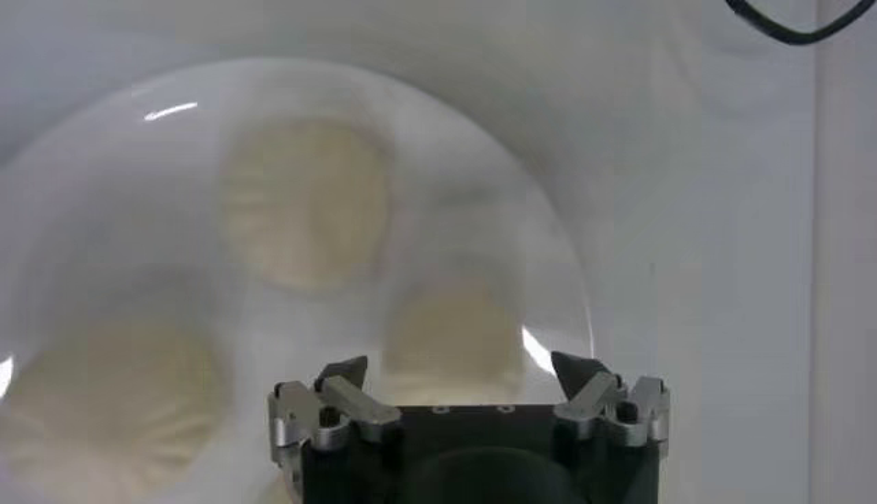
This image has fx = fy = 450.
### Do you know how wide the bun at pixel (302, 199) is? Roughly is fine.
Approximately 81 mm.

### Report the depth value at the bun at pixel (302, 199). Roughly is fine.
Approximately 230 mm.

